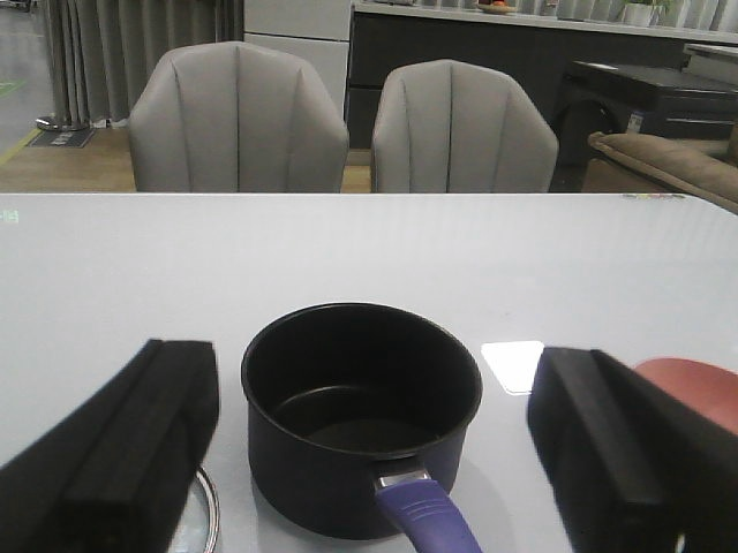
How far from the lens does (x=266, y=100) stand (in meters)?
1.309

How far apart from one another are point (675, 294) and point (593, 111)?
156.3 cm

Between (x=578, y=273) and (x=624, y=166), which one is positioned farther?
(x=624, y=166)

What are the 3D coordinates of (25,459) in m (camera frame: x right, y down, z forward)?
(-0.044, 0.027, 0.073)

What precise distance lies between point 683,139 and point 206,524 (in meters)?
2.021

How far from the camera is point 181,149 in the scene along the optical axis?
49.32 inches

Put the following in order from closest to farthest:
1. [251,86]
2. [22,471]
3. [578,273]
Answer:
[22,471] < [578,273] < [251,86]

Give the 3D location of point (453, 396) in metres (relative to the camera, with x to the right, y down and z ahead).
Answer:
(0.064, 0.112, 0.432)

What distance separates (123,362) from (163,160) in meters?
0.788

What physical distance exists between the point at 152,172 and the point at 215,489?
3.086ft

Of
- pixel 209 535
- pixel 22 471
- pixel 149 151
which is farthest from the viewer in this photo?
pixel 149 151

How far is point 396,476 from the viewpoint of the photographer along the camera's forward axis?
0.337m

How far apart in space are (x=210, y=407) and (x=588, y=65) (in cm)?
238.8

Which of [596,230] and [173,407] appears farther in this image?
[596,230]

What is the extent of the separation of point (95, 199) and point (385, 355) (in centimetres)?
56.5

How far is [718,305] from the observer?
0.717 metres

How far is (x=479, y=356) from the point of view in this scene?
0.571 m

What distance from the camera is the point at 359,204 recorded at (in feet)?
2.998

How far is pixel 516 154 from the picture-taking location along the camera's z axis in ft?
4.582

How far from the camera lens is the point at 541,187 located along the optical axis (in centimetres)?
138.1

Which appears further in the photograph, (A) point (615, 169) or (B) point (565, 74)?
(B) point (565, 74)

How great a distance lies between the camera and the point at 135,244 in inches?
28.29

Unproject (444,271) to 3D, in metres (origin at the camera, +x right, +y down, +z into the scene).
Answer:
(0.097, 0.027, 0.732)
